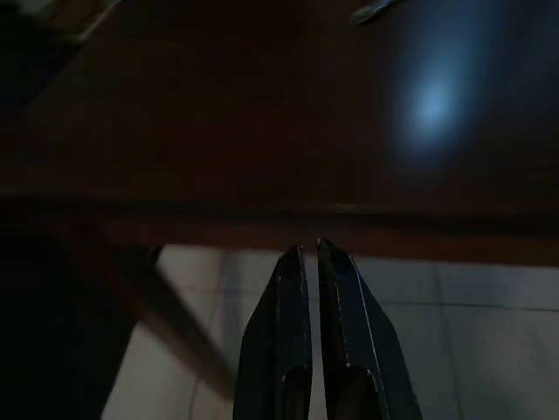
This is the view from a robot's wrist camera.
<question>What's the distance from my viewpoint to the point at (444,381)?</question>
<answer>31.2 inches</answer>
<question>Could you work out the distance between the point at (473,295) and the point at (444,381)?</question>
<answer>9.3 inches</answer>
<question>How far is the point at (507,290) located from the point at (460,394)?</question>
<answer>11.8 inches</answer>
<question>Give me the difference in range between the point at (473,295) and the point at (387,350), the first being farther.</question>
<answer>32.9 inches</answer>
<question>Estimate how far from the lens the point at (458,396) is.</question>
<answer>30.6 inches</answer>
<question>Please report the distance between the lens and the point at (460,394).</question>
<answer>30.7 inches</answer>
